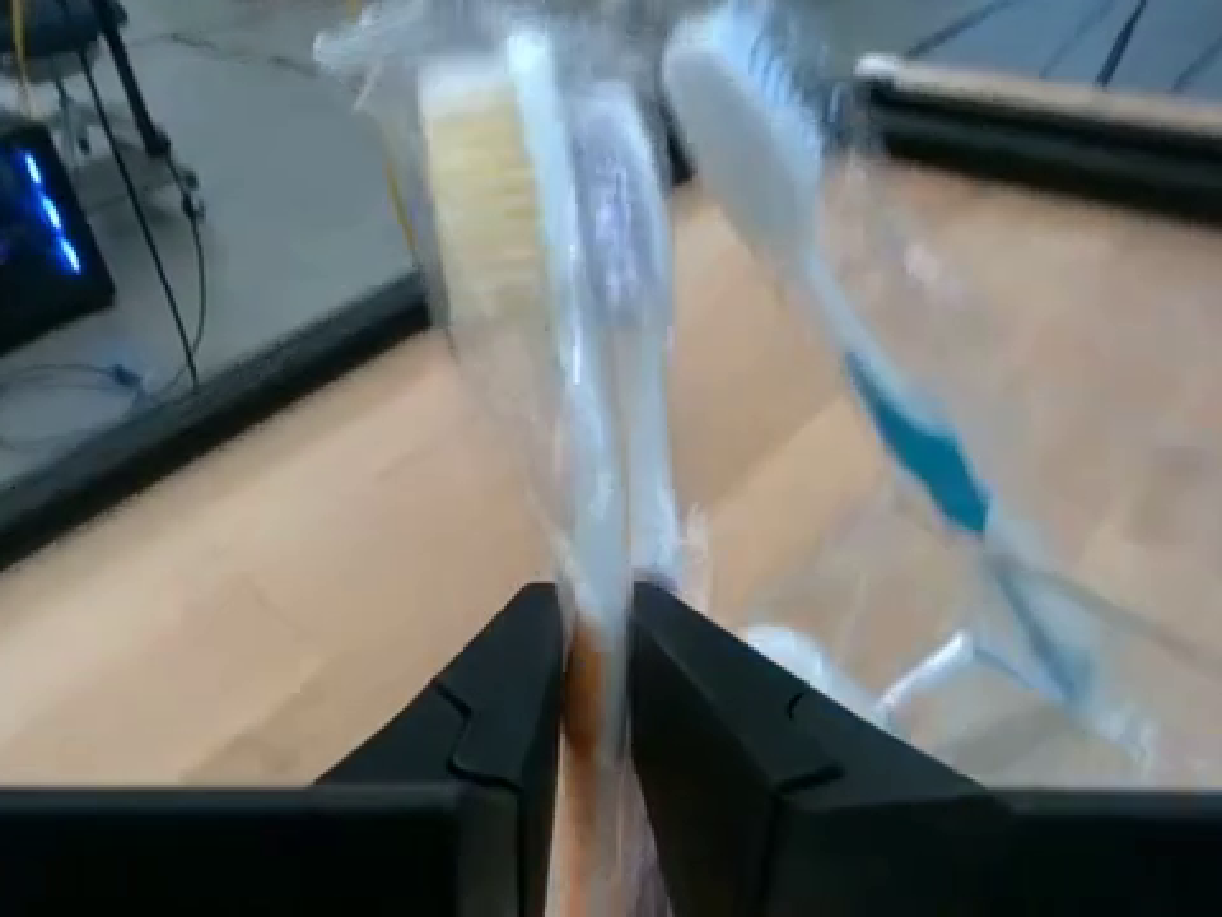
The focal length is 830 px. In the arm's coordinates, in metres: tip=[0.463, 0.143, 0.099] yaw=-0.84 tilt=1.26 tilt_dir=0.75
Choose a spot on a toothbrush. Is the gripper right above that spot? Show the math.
Toothbrush: pixel (744, 123)
Where the gripper would land: (587, 610)
Offset right in the image: about 0.024 m
Offset up in the image: about 0.043 m
Image right, in the arm's axes = (cos(yaw), sin(yaw)) = (cos(-0.84), sin(-0.84)) = (0.667, -0.745)
Image up, in the arm's axes = (-sin(yaw), cos(yaw)) = (0.745, 0.667)
Move = offset right * image right + offset up * image up = 0.024 * (0.667, -0.745) + 0.043 * (0.745, 0.667) = (0.048, 0.011) m
New position = tip + move = (0.463, 0.143) + (0.048, 0.011) = (0.511, 0.154) m
Distance to move = sqrt(0.048^2 + 0.011^2) = 0.049 m
Lined up (within 0.02 m)? 0.049 >= 0.02, so no
